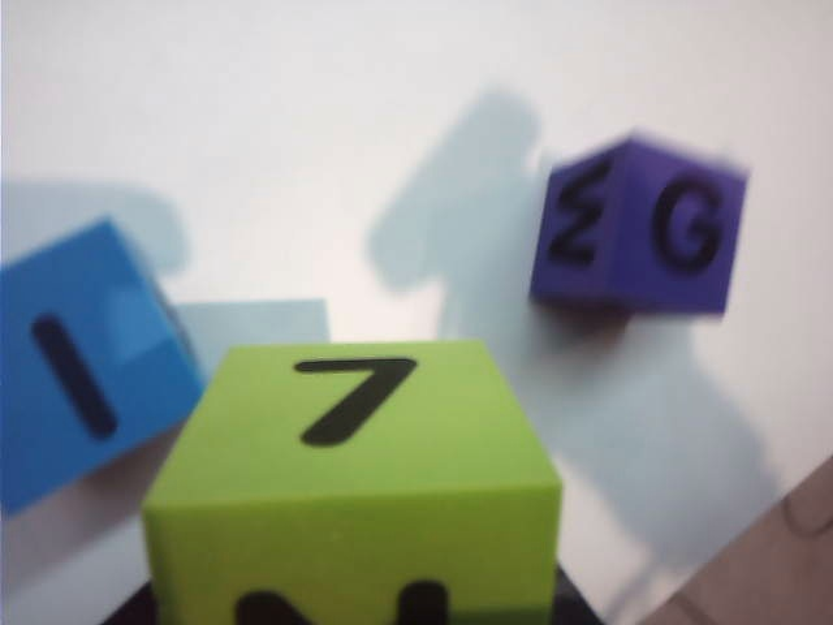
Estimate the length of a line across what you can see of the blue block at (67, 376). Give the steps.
True size ≈ 5.1 cm
Edges: (11, 264), (110, 459)
Apparent size = √((110 − 11)² + (459 − 264)²) = 219 px
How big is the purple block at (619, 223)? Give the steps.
True size ≈ 6.9 cm
Edges: (544, 211), (735, 242)
Apparent size = √((735 − 544)² + (242 − 211)²) = 193 px
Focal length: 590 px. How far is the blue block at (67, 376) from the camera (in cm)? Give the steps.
Depth = focal length × true size ÷ apparent size = 590 × 5.1 ÷ 219 = 13.7 cm
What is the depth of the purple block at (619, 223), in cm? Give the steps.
Depth = focal length × true size ÷ apparent size = 590 × 6.9 ÷ 193 = 21.1 cm
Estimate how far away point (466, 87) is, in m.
0.23
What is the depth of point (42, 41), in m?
0.18
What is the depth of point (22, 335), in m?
0.14
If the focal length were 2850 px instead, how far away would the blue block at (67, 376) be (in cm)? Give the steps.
Depth = focal length × true size ÷ apparent size = 2850 × 5.1 ÷ 219 = 66.4 cm
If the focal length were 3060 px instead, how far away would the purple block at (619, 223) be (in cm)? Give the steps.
Depth = focal length × true size ÷ apparent size = 3060 × 6.9 ÷ 193 = 109.4 cm
